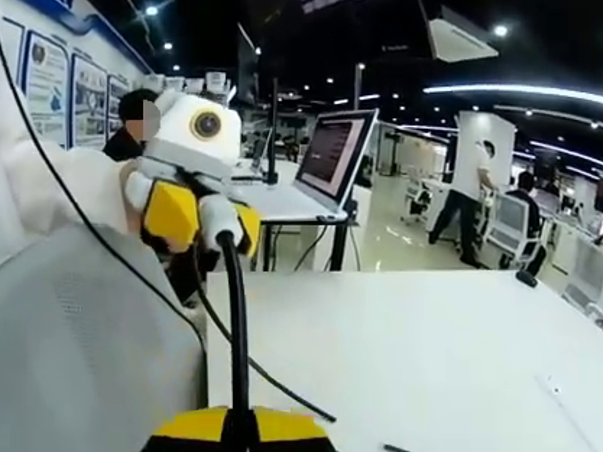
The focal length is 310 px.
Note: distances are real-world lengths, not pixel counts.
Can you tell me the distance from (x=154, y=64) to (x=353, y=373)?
199.13 inches

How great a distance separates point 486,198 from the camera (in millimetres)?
3044

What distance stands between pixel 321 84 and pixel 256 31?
15.668 feet

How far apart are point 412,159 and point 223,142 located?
576.8 centimetres

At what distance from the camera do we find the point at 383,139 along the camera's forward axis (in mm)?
5647

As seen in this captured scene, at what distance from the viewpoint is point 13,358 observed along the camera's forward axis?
107 millimetres

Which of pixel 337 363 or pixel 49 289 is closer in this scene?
pixel 49 289

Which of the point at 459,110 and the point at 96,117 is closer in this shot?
the point at 96,117

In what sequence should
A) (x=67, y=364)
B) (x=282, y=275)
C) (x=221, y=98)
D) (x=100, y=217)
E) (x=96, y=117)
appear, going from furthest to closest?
(x=221, y=98), (x=96, y=117), (x=282, y=275), (x=100, y=217), (x=67, y=364)

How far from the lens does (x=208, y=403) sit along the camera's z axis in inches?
11.88

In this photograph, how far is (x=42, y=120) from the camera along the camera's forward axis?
143.6 centimetres

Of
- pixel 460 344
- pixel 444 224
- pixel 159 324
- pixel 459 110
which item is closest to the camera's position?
pixel 159 324

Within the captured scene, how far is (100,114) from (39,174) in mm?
3092

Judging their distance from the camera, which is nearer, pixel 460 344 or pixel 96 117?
pixel 460 344

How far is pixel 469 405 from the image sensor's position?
339 mm

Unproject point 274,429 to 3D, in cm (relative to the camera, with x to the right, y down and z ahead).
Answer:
(-0.6, 6.6, 8.2)

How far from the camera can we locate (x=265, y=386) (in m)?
0.348

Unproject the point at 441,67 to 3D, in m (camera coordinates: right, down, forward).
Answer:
(2.274, -2.515, 3.925)

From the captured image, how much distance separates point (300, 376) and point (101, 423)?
27.3 cm

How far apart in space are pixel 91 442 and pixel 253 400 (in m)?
0.217

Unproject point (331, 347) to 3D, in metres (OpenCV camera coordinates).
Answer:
(0.052, 0.187, 0.448)

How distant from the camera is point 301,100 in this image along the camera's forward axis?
512.6 centimetres

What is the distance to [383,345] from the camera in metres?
0.465
